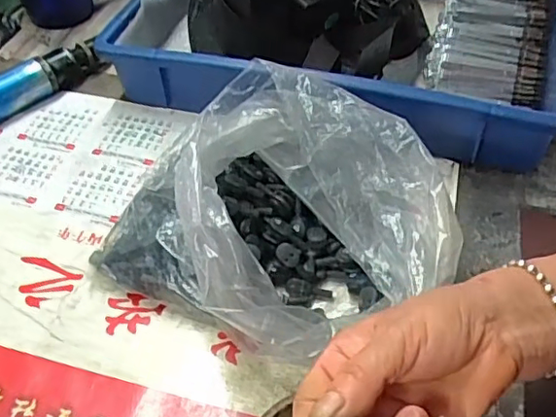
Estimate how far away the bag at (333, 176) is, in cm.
43.1
